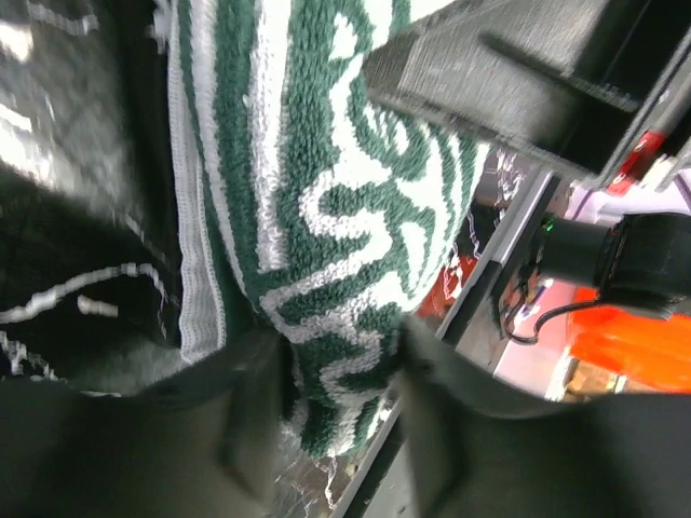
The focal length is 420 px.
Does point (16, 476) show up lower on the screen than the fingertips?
yes
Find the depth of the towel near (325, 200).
about 9.9 cm
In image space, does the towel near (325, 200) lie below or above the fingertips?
above
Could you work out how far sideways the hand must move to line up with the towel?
0.3 cm to the left
